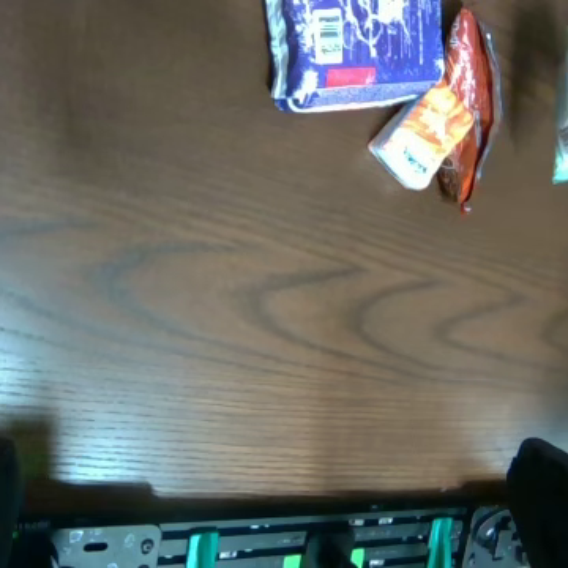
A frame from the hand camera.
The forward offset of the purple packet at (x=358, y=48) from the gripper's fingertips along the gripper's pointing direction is 0.312 m.
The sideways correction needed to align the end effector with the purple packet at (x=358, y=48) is 0.066 m right.
